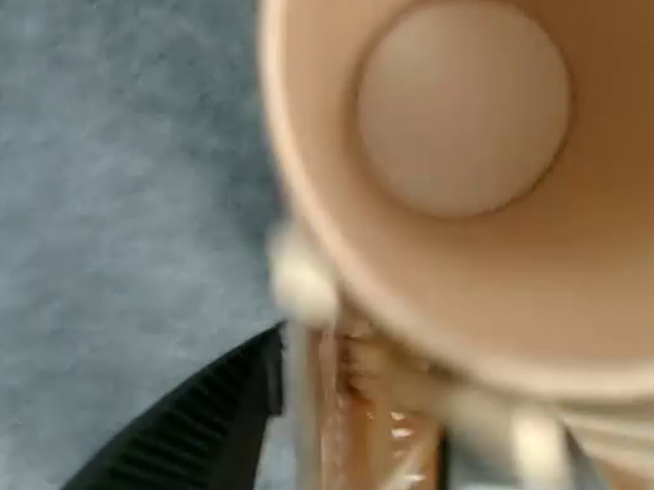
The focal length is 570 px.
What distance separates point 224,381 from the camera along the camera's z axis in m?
0.112

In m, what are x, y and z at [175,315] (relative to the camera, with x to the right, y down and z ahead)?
(-0.064, 0.030, 0.237)

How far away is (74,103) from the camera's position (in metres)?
0.229

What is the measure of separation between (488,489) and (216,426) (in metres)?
0.046

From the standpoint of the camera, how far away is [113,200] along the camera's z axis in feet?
0.762

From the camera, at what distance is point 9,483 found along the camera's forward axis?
24.6 cm

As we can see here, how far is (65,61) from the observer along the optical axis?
22.8 centimetres

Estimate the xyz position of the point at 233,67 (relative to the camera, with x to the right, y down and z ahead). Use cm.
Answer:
(-3.7, -7.0, 22.7)

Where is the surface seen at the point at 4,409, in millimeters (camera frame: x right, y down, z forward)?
(-139, 71, 242)

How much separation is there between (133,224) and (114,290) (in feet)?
0.095

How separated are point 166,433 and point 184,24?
17.9 cm

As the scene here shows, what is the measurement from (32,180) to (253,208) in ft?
0.301

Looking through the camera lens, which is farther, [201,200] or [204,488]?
[201,200]

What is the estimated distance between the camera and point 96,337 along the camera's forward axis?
23.8 centimetres

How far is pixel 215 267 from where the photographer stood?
0.770 feet

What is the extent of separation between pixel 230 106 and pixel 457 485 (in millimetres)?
181

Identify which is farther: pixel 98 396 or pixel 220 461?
pixel 98 396

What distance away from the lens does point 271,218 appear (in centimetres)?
23.2

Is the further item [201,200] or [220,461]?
[201,200]

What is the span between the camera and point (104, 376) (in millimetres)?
240

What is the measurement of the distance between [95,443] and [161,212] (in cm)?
10.5
